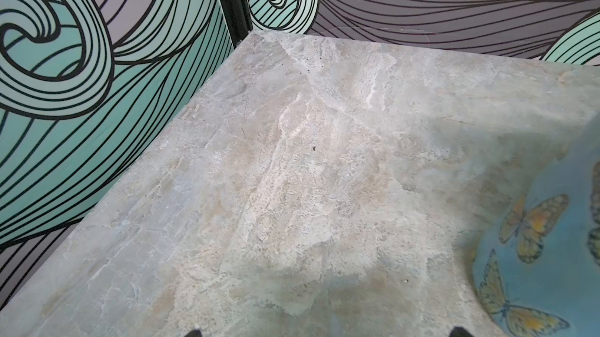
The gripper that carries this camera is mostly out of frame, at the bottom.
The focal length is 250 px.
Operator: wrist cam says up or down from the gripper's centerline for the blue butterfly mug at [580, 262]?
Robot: up
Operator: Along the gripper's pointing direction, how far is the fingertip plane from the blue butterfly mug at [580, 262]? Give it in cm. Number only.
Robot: 1.1
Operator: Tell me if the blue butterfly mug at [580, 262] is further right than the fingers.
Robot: Yes
